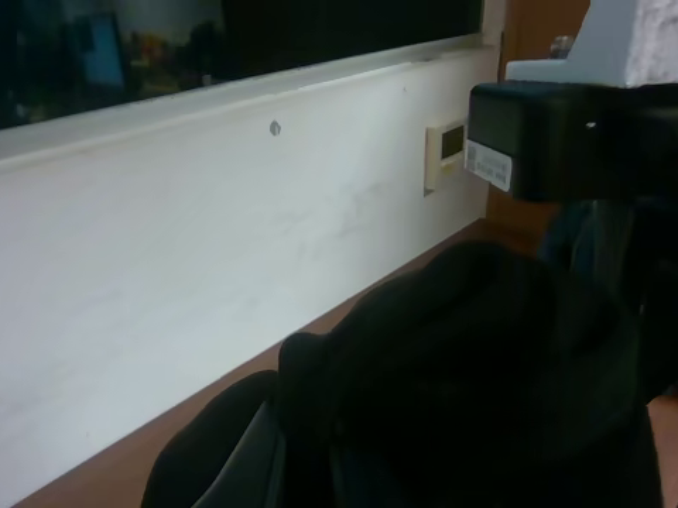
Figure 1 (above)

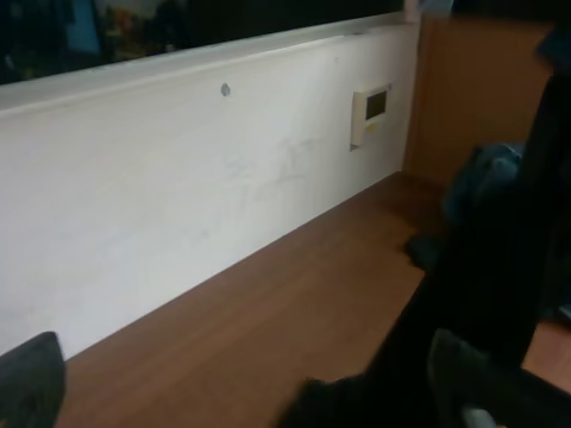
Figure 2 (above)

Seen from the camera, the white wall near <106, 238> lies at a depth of 53.4cm.
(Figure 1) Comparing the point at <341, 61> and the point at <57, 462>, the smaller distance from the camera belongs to the point at <57, 462>.
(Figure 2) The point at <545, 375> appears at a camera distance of 53.9cm.
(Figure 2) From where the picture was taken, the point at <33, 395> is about 7.7cm away.
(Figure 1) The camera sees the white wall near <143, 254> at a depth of 52.0cm.
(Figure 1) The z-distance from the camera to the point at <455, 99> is 88.1cm.
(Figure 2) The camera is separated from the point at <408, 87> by 98.4cm.
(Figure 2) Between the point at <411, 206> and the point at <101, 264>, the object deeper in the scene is the point at <411, 206>.
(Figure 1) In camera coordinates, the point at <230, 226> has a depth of 59.8cm.
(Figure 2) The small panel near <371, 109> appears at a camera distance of 88.8cm.
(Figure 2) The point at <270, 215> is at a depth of 78.0cm.
